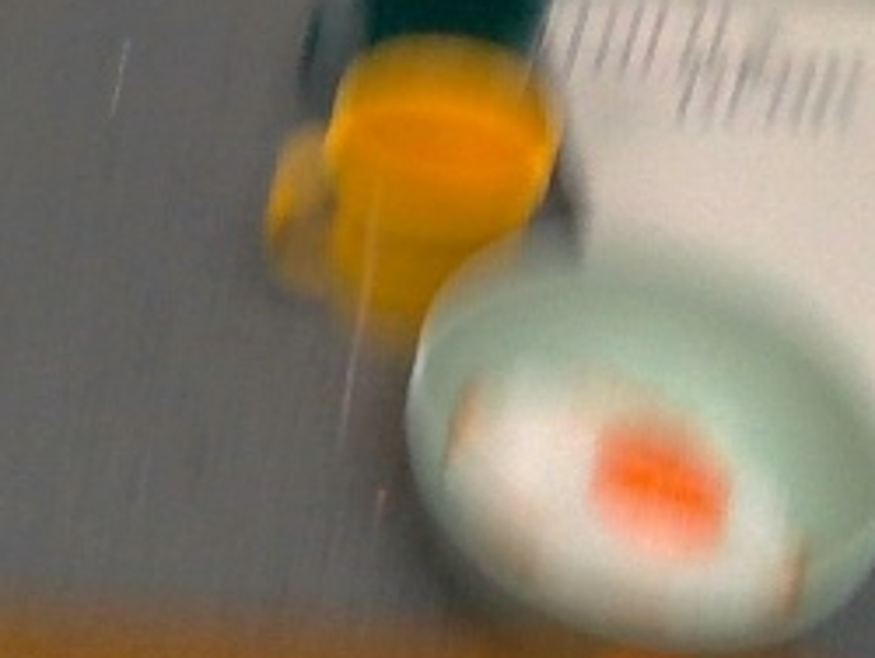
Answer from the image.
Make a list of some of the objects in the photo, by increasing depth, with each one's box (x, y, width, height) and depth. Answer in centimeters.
1. orange and white food: [444, 364, 361, 256]; 39.3 cm
2. yellow mug: [266, 35, 294, 301]; 45.2 cm

